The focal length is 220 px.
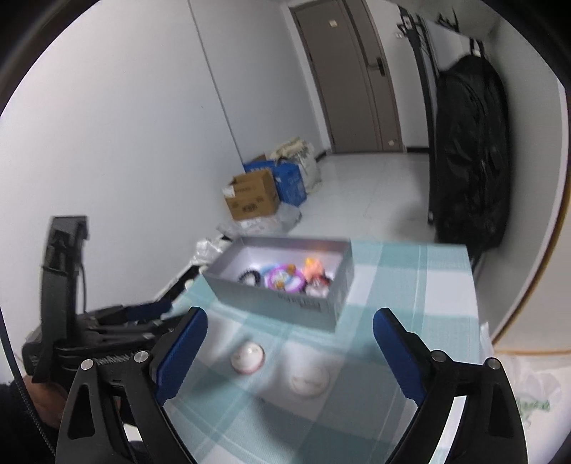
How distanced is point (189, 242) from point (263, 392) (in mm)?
1059

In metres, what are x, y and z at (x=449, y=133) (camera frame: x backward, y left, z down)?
(-0.291, -0.297, -0.214)

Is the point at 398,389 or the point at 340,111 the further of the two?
the point at 340,111

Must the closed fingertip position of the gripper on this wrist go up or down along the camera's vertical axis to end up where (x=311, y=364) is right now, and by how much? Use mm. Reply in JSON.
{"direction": "down", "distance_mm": 85}

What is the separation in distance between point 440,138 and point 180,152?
1118 millimetres

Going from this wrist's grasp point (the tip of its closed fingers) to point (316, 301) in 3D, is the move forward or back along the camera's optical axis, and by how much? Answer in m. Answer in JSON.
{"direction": "forward", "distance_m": 0.076}

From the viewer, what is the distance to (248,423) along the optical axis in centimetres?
16.1

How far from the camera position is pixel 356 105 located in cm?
191.9

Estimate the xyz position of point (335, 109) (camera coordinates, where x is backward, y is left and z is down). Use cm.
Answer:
(-206.3, -49.7, -153.5)

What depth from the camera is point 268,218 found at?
1.184 meters

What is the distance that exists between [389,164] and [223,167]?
1452mm

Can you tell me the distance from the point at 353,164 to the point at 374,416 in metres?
2.144

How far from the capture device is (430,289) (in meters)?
0.232

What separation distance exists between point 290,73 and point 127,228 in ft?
6.492

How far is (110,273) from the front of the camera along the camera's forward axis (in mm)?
726

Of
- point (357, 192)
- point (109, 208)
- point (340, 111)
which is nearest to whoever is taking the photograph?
point (109, 208)

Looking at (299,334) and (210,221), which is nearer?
(299,334)

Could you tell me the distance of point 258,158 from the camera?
1.491 m

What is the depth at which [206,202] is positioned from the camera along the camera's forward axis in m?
1.162

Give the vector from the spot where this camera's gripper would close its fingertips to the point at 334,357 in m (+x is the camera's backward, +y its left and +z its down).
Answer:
(-0.077, -0.044, 0.078)

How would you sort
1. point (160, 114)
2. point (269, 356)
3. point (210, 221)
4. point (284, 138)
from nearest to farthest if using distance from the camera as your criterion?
point (269, 356) → point (160, 114) → point (210, 221) → point (284, 138)

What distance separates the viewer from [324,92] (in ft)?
6.488

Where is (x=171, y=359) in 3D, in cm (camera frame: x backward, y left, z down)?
(-6.7, 4.5, 4.3)

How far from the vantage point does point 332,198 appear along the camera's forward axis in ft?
4.864

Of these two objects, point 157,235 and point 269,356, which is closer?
point 269,356

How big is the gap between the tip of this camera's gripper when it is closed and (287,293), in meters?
0.089

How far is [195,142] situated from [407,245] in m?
1.155
